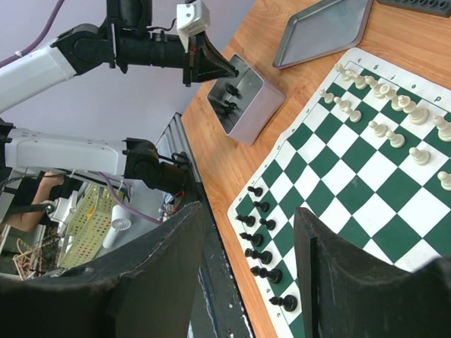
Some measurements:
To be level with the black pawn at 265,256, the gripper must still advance 0.12 m.
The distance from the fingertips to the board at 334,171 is 0.29 m.
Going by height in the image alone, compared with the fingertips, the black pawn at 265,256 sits lower.
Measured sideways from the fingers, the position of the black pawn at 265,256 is 0.01 m to the right.
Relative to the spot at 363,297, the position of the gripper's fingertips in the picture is higher.
